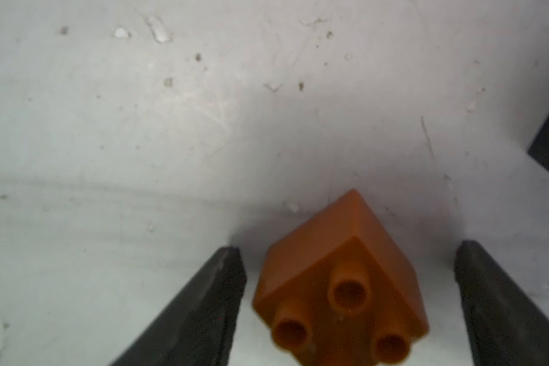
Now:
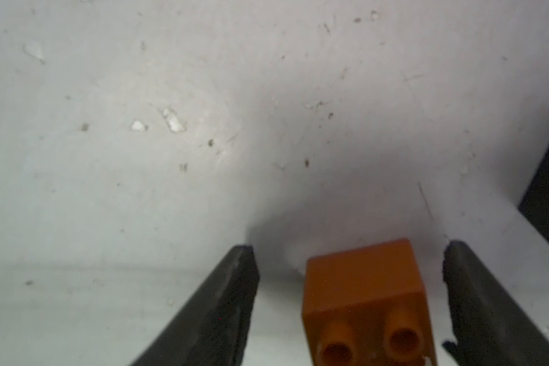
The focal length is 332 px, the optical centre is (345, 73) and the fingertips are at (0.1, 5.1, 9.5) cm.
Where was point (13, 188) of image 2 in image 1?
out of view
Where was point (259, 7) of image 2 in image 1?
out of view
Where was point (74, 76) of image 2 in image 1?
out of view
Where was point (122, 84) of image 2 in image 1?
out of view
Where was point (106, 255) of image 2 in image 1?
[85, 173]
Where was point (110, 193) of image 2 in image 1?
[90, 106]
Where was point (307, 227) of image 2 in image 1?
[297, 157]
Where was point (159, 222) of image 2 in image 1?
[141, 141]
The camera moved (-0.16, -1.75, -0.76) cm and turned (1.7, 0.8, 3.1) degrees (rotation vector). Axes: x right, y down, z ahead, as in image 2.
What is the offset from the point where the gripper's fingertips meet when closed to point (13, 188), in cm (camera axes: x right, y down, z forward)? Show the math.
Same point in image 1: out of view, so can't triangulate
Depth ~ 9.3 cm
Right of the camera ~ -9.4 cm
Down from the camera ~ 3.0 cm
From the fingertips = (right, down, depth) - fingertips = (-9.4, 3.0, 9.3) - (0.1, 5.1, 9.5) = (-9.5, -2.1, -0.2) cm
Between the fingers? no
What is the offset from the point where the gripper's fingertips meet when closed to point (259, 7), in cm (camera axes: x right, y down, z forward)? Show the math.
Same point in image 1: out of view, so can't triangulate
Depth ~ 8.8 cm
Right of the camera = (x - centre x) * depth / focal length = (259 - 345) * 8.8 / 332 = -2.3 cm
Down from the camera = (y - centre y) * depth / focal length = (7 - 73) * 8.8 / 332 = -1.7 cm
From the fingertips = (right, down, depth) - fingertips = (-2.3, -1.7, 8.8) - (0.1, 5.1, 9.5) = (-2.4, -6.8, -0.7) cm
Between the fingers? no
